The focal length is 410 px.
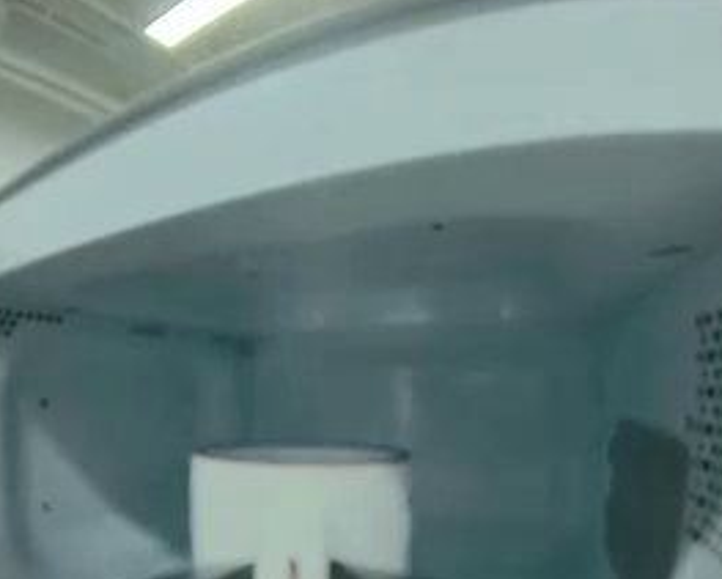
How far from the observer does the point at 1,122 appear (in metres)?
2.431

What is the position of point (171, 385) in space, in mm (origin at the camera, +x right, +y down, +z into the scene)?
(-140, 69, 280)

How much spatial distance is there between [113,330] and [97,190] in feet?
0.511

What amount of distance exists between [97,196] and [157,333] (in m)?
0.181

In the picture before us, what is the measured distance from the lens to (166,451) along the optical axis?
26.6 cm

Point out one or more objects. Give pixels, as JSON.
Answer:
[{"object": "white cup", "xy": [300, 500]}]

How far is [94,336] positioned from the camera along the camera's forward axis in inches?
8.80

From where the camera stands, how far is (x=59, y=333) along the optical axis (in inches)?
7.86

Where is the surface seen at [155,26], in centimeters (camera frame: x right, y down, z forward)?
(-113.1, -160.7, 211.1)

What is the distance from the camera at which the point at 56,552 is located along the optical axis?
0.568 ft

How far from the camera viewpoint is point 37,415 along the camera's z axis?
0.181 meters

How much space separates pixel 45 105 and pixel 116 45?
791mm

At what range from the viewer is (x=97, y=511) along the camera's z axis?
207mm

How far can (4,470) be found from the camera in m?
0.157

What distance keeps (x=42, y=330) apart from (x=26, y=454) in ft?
0.237
